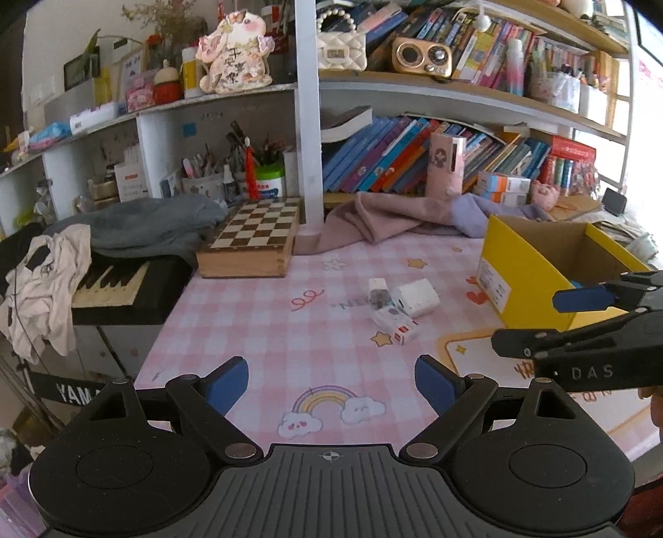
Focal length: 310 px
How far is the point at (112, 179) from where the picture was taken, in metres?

approx. 0.742 m

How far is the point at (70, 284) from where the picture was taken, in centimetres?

approx. 42.2 cm

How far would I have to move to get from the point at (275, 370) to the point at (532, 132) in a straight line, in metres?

approx. 0.981 m

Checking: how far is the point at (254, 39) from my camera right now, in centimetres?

approx. 45.3 cm

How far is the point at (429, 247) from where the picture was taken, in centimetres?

approx. 57.5 cm

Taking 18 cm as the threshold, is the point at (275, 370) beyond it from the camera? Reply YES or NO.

YES

